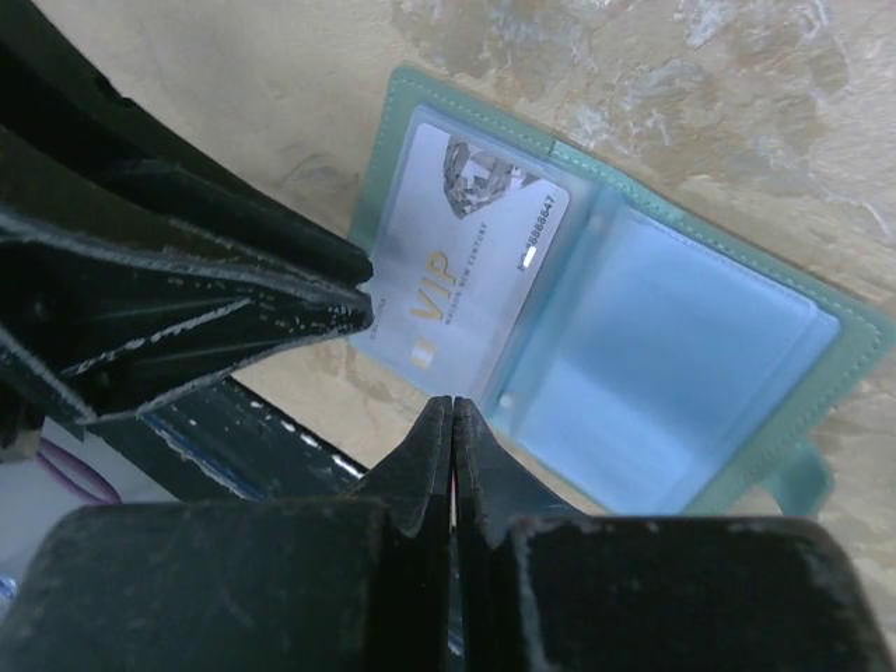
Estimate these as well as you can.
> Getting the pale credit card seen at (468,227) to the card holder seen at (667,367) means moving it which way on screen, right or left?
Right
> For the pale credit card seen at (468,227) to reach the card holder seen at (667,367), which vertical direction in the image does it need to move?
Down
